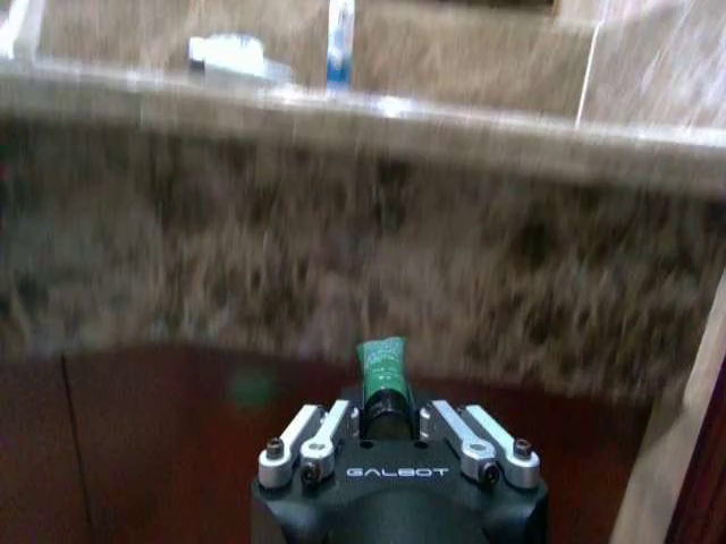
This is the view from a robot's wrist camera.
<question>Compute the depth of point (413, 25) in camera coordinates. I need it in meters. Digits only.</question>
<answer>0.630</answer>
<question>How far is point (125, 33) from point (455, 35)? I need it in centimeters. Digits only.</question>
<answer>58.8</answer>
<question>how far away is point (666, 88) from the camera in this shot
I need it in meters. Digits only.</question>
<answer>0.457</answer>
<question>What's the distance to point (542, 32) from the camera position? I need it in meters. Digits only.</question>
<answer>0.620</answer>
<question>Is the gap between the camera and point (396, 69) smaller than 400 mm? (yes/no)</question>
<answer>no</answer>
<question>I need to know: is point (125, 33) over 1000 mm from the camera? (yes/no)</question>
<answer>no</answer>
